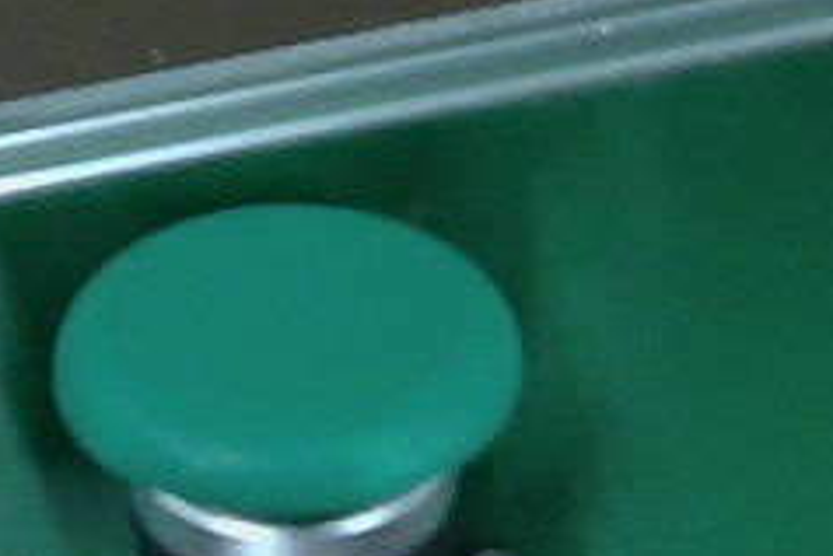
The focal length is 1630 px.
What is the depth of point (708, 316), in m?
0.157
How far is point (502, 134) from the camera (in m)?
0.151
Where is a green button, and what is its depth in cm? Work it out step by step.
Location: (267, 361)
Opposite edges: (57, 363), (519, 363)
Size in the image = 519 - 57 = 462 px
True size ≈ 4.1 cm
Depth = focal length · true size / size in the image = 1630 · 4.1 / 462 = 14.5 cm
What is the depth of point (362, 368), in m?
0.142
